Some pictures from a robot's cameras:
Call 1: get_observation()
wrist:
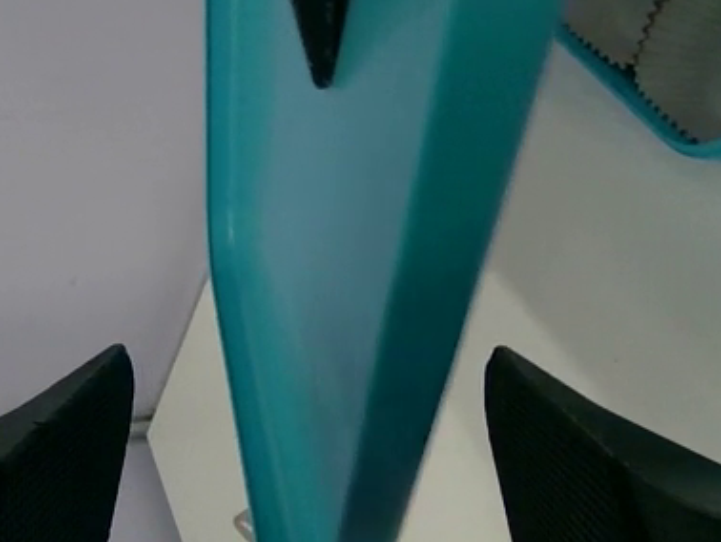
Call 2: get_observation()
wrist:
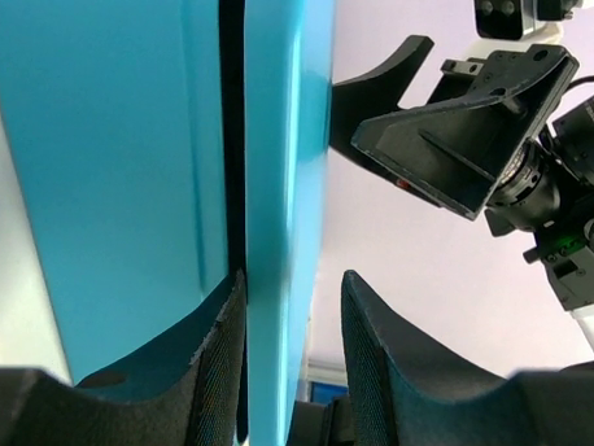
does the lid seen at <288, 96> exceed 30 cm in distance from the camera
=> No.
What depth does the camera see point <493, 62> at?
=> 30.7 cm.
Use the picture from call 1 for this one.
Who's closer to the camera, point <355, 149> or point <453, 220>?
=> Point <453, 220>.
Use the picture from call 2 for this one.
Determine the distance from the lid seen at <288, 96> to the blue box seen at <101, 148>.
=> 5.1 cm.
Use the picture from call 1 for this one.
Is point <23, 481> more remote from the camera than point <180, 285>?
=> No.
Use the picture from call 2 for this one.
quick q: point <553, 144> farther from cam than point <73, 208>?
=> Yes.
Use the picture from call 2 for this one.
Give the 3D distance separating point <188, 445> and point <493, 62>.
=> 30.4 cm.
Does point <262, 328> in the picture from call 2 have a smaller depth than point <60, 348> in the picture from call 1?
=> Yes.
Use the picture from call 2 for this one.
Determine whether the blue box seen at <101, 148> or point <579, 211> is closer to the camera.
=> The blue box seen at <101, 148>.
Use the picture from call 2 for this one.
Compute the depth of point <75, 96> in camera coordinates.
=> 12.4 cm.
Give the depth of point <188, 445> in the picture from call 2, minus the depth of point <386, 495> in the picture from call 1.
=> -4.1 cm.
